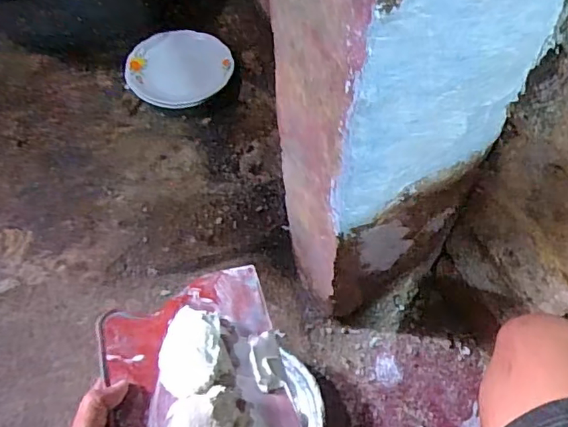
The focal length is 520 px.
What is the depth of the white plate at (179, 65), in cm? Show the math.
Edge pixels: (124, 70), (234, 70)
True size ≈ 22.3 cm
Size in pixels = 234 - 124 = 110 px
Distance = focal length · true size / size in pixels = 520 · 22.3 / 110 = 105.4 cm
